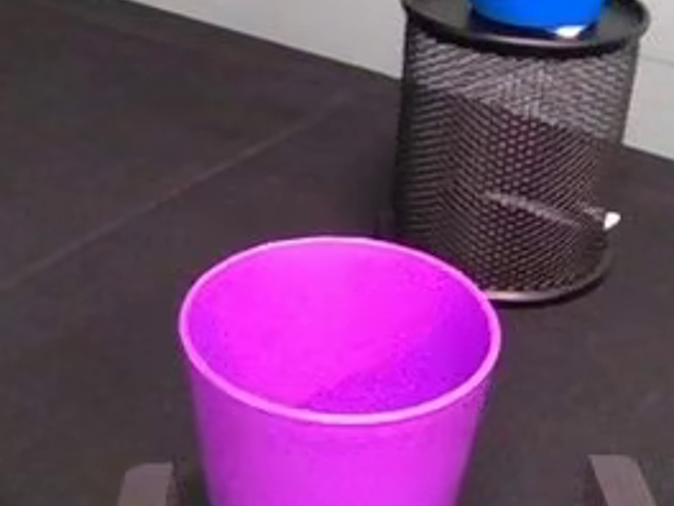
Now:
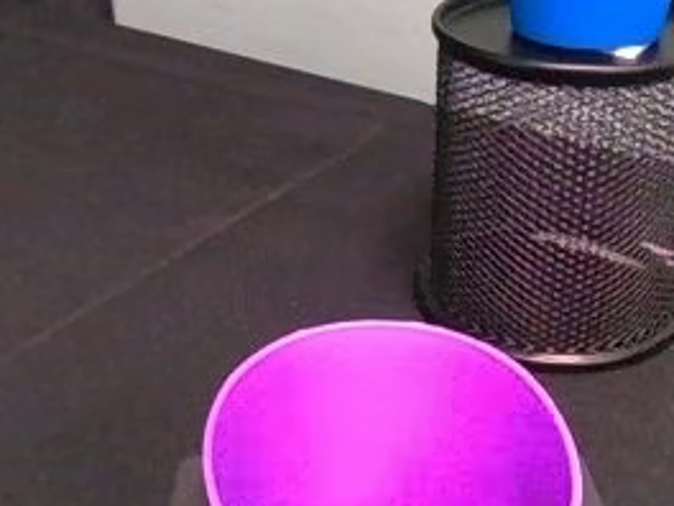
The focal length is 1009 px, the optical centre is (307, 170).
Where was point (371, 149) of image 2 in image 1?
[340, 115]
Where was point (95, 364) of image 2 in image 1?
[94, 287]
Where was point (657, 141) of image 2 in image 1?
[593, 111]
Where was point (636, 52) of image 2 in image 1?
[576, 31]
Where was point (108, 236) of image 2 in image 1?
[101, 181]
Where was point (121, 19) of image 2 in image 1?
out of view
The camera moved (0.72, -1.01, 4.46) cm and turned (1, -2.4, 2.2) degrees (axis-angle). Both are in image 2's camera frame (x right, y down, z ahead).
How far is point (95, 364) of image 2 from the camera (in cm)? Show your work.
In image 1: (94, 287)
Lens distortion: small
Corrected for the turn = (94, 287) rotated by (-1, 2.4, -2.2) degrees = (142, 311)
Shift in y = 311 − 364 = -53 px
Pixels from centre = 311 − 170 = 141 px
Depth = (focal length × move down − pixels from centre × move ahead) ÷ shift = (1009 × (-1.01) − 141 × 4.46) ÷ (-53) = (-1019.09 − 628.86) ÷ (-53) = -1647.95 ÷ (-53) = 31.1 cm
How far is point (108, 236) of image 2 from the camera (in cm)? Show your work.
In image 1: (101, 181)
Lens distortion: small
Corrected for the turn = (101, 181) rotated by (-1, 2.4, -2.2) degrees = (145, 206)
Shift in x = 145 − 108 = 37 px
Pixels from centre = 145 − 307 = -162 px
Depth = (focal length × move right − pixels from centre × move ahead) ÷ shift = (1009 × 0.72 − (-162) × 4.46) ÷ 37 = (726.48 − (-722.52)) ÷ 37 = 1449 ÷ 37 = 39.2 cm
